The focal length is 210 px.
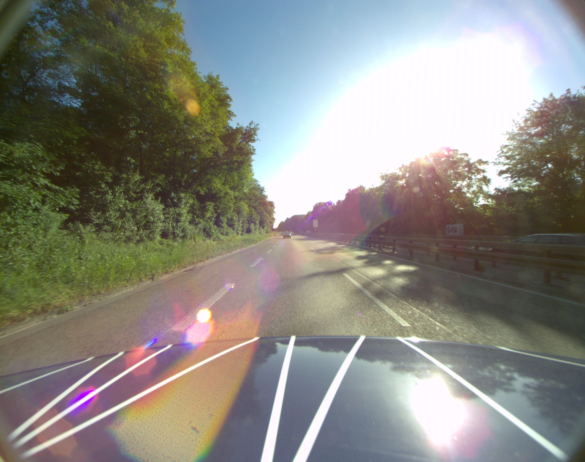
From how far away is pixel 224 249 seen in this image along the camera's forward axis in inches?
620

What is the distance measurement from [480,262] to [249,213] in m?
41.8

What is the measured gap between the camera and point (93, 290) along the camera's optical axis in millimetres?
5232

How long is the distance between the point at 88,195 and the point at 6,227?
3747 millimetres

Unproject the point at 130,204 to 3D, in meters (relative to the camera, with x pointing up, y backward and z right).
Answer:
(1.69, -12.30, -9.77)

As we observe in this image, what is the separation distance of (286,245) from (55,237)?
17687mm

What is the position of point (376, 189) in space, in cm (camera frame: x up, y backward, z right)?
(1152, -5355, 2169)

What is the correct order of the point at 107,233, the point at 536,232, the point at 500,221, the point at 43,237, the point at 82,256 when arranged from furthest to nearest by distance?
the point at 500,221 > the point at 536,232 > the point at 107,233 > the point at 43,237 > the point at 82,256

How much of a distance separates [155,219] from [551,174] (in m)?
30.9

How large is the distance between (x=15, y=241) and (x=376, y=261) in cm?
1355

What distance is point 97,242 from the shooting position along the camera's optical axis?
31.4ft

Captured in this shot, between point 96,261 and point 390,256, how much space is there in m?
13.3

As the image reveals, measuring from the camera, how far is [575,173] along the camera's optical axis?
16634mm

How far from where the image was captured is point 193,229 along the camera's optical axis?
19508 mm

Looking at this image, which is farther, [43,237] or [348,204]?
[348,204]

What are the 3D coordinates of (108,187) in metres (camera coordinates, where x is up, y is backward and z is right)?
(2.63, -11.73, -10.59)

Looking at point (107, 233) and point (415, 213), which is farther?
point (415, 213)

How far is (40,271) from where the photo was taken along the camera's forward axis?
5477 mm

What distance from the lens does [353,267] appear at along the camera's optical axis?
29.4ft

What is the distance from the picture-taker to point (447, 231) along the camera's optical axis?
90.4 ft

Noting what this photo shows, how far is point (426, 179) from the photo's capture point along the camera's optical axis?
29118mm

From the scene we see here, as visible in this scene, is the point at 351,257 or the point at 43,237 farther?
the point at 351,257

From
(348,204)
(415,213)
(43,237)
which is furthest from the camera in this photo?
(348,204)
